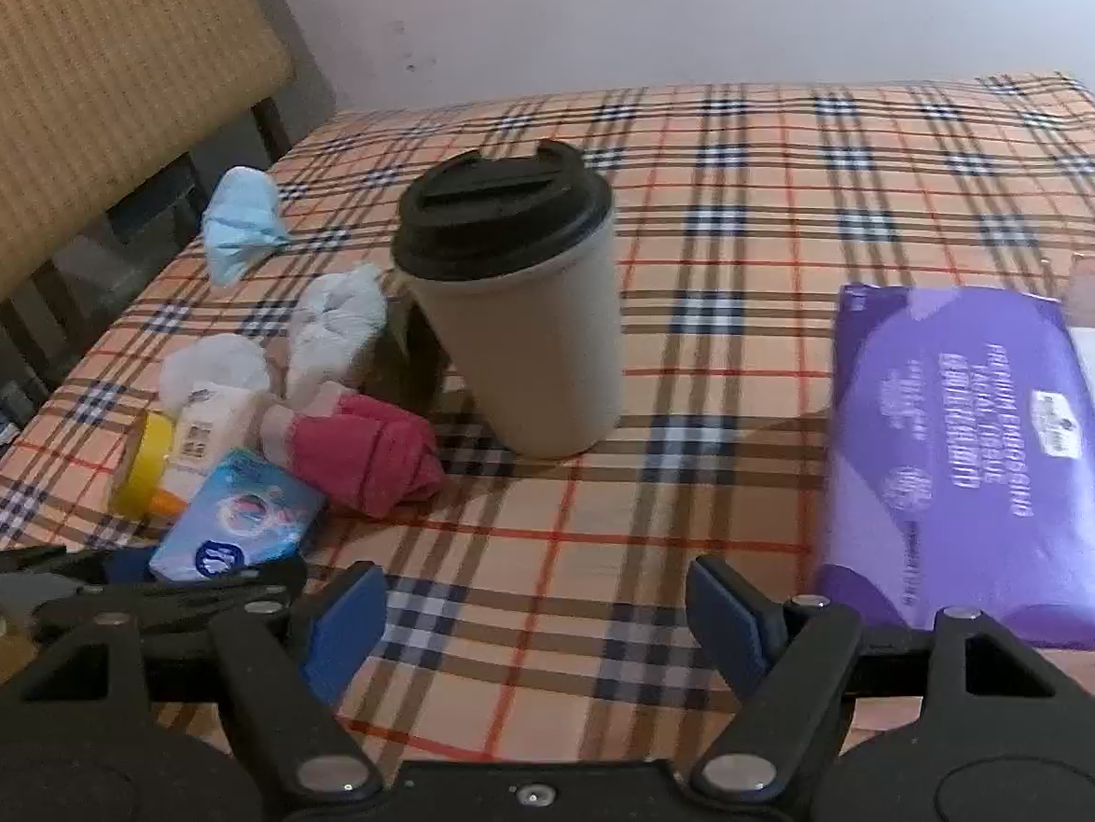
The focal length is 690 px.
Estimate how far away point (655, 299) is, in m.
0.37
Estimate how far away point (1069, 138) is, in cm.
42.4
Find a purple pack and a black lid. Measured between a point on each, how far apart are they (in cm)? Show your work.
Purple pack: at (969, 473), depth ≈ 16.7 cm
Black lid: at (477, 215), depth ≈ 22.2 cm
Offset across the image ≈ 16.3 cm
Depth offset = 22.2 - 16.7 = 5.5 cm
Straight-line distance = √(offset across the image² + depth offset²) = √(16.3² + 5.5²) = 17.2 cm
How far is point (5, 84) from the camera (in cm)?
61.7
